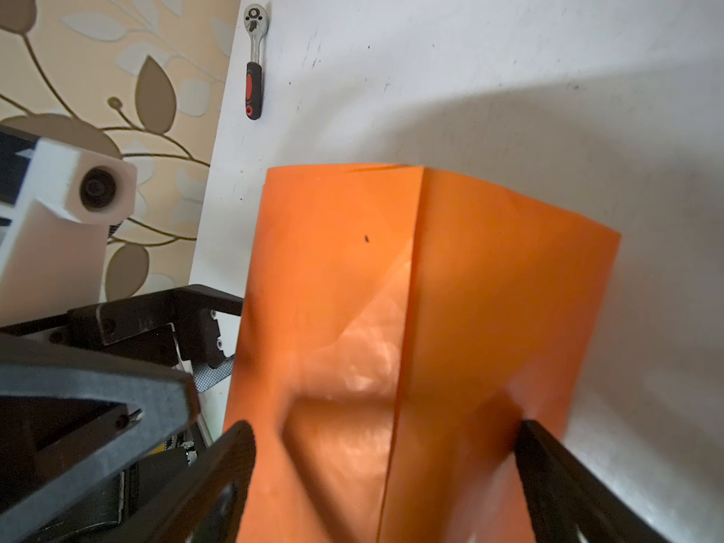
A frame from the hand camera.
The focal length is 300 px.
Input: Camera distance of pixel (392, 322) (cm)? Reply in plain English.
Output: The distance from the camera to pixel (392, 322) is 7.5 cm.
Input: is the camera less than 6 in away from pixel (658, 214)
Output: yep
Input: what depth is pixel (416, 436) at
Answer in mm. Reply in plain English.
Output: Pixel (416, 436) sits 74 mm from the camera.
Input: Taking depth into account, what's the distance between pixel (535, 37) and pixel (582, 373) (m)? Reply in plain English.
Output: Pixel (535, 37) and pixel (582, 373) sit about 0.144 m from each other.
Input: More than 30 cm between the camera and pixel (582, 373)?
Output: nope
